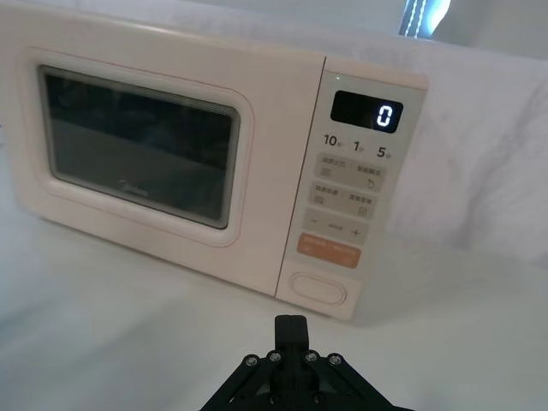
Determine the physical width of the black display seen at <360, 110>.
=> 0.9 in wide.
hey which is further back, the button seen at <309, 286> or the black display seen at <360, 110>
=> Farther: the button
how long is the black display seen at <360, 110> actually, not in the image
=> It comes to about 2.0 in.
